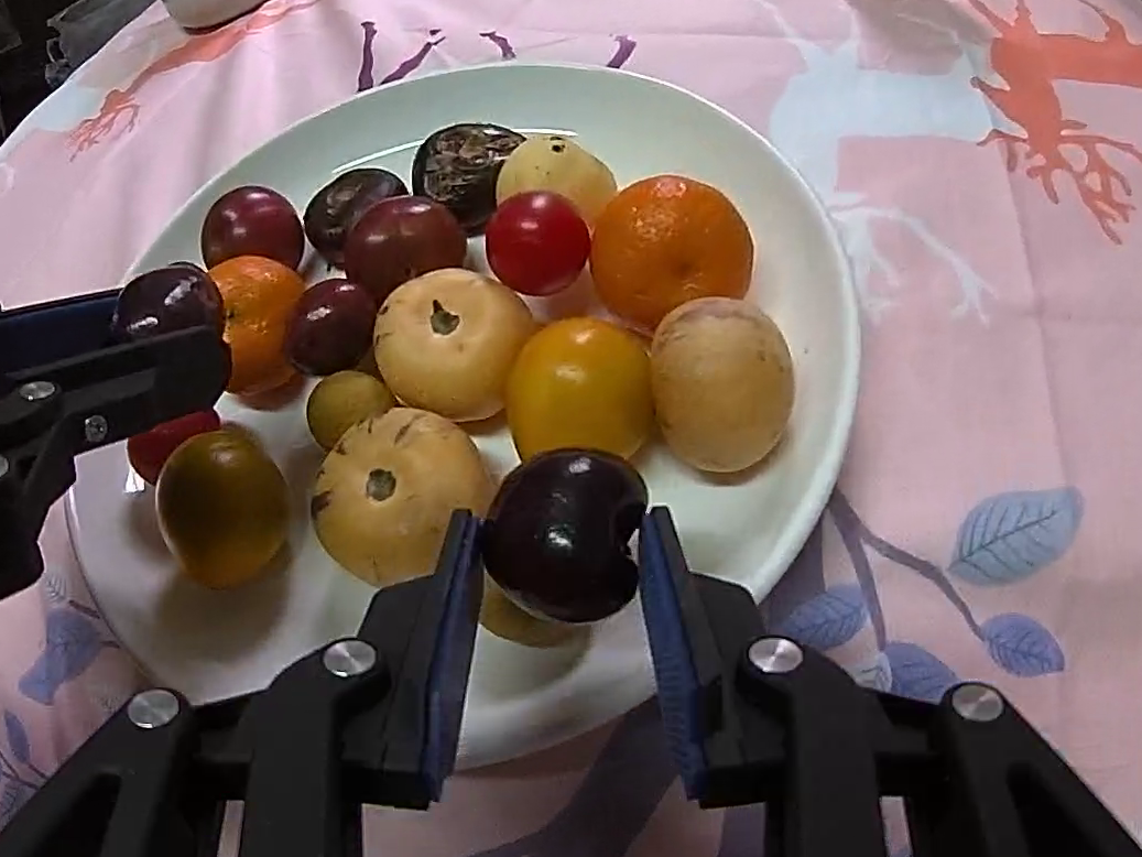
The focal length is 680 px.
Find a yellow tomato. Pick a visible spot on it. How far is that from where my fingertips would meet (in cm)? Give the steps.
Where the fingertips would meet: at (570, 545), depth ≈ 12.9 cm
Yellow tomato: at (583, 377), depth ≈ 15.8 cm
Ahead = object depth − fingertip depth = 15.8 − 12.9 = 2.9 cm
Right of the fingertips ≈ 0.3 cm
Down from the fingertips ≈ -3.2 cm
Total distance = √(ahead² + right² + down²) = √(2.9² + 0.3² + (-3.2)²) = 4.3 cm
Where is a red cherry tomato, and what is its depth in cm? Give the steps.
Pixel: (540, 242)
Opposite edges: (486, 242), (590, 242)
Size in the image = 590 − 486 = 104 px
Real size ≈ 2.9 cm
Depth = focal length × real size / size in the image = 680 × 2.9 / 104 = 19.0 cm
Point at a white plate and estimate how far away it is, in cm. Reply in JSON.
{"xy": [203, 646], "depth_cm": 15.1}
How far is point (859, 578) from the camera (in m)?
0.15
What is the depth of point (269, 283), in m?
0.20
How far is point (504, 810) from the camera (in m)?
0.14
